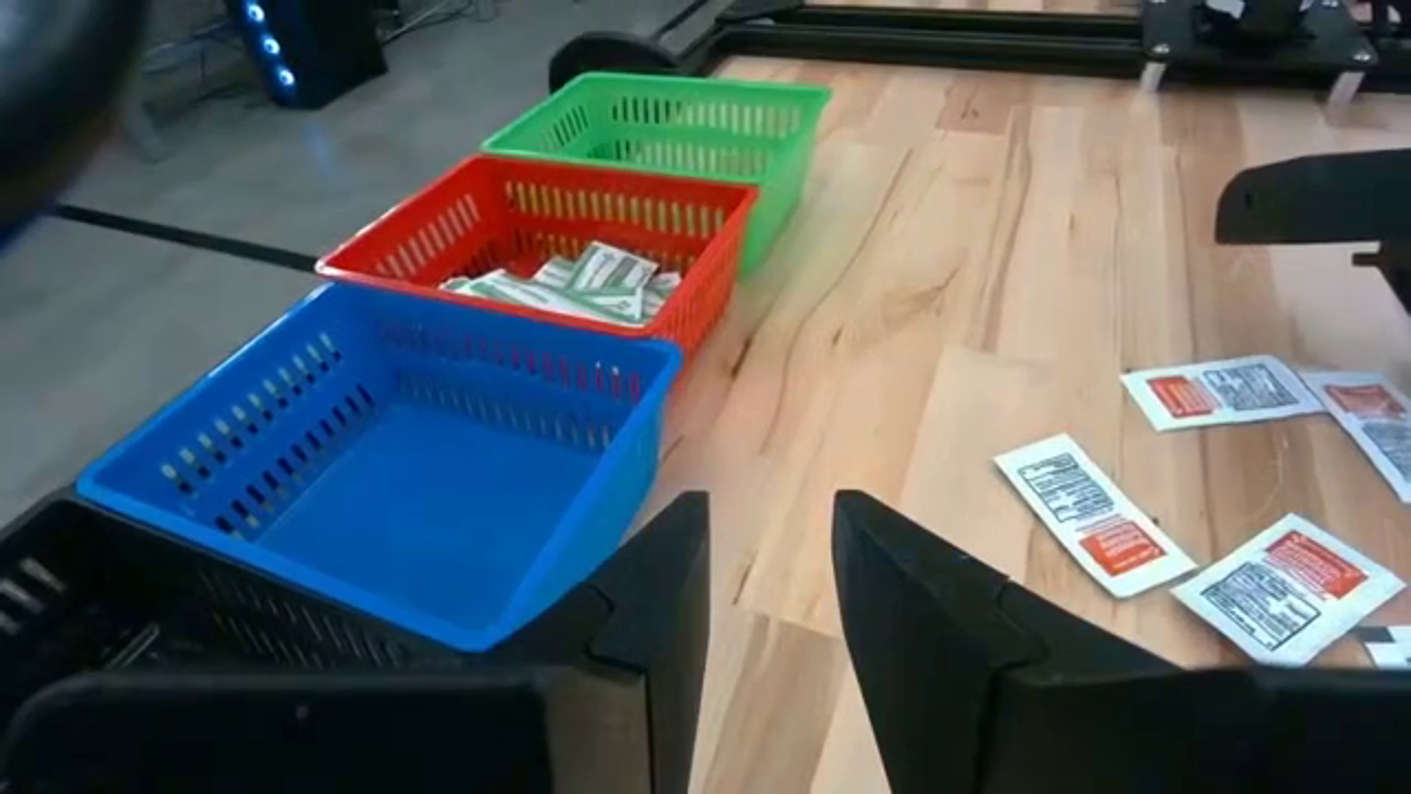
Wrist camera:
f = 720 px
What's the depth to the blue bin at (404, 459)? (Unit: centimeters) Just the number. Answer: 27.8
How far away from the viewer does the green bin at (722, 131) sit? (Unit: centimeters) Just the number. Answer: 40.8
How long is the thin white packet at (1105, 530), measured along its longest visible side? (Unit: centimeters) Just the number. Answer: 6.1
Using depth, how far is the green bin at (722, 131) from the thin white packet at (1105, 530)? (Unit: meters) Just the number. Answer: 0.291
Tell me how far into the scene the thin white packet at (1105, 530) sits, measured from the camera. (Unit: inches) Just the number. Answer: 9.2
